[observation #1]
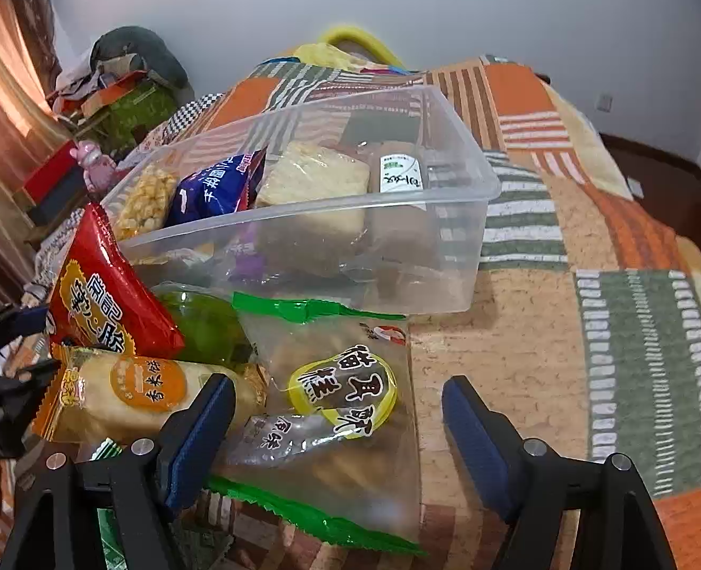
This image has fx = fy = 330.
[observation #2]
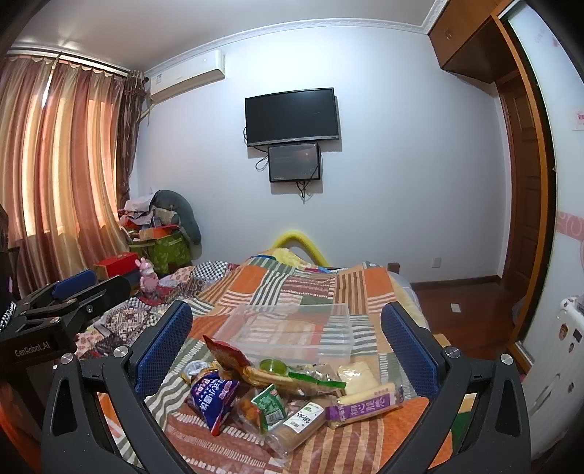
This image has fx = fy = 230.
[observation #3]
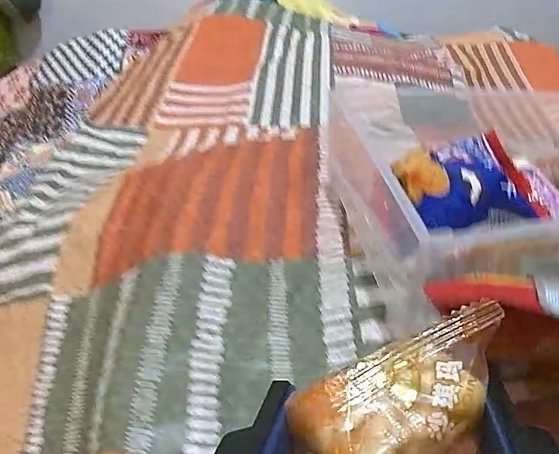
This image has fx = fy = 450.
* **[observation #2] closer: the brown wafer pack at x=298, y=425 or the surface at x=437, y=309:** the brown wafer pack at x=298, y=425
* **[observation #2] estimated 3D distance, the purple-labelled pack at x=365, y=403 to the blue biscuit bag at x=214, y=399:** 20.8cm
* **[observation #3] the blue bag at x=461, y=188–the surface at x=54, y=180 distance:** 39.6cm
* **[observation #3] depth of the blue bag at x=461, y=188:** 23.8cm
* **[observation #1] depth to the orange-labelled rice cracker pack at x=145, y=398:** 9.0cm
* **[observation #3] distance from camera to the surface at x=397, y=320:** 20.6cm
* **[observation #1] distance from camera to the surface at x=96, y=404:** 8.1cm
